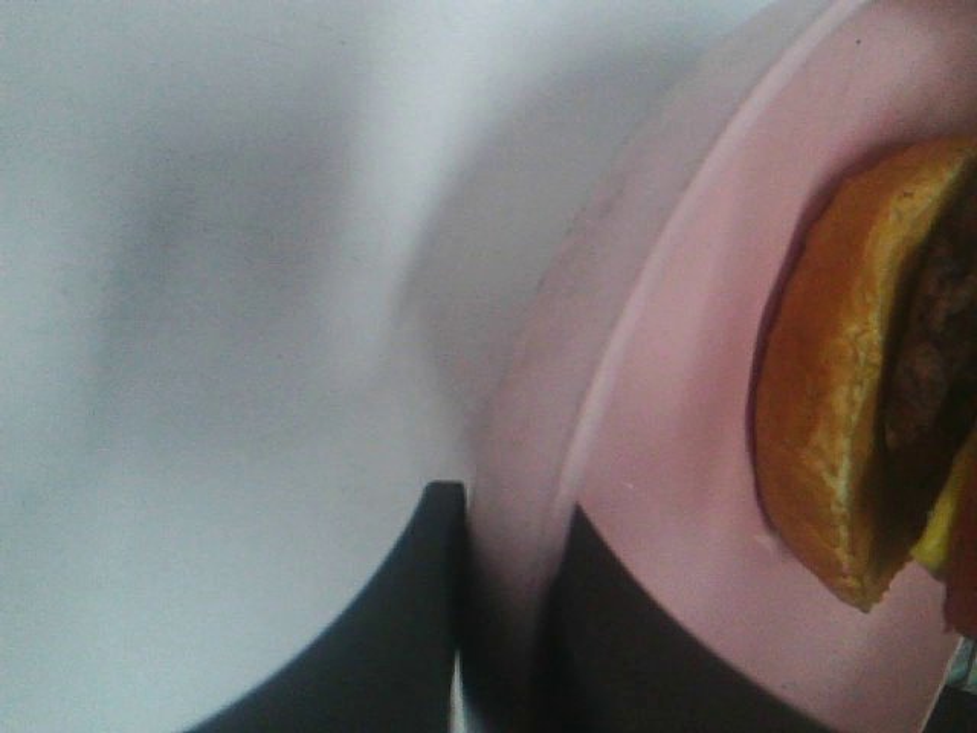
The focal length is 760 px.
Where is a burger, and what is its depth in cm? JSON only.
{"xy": [855, 384], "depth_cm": 14.2}
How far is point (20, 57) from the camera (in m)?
0.125
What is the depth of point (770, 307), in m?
0.158
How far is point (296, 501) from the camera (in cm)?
16.6
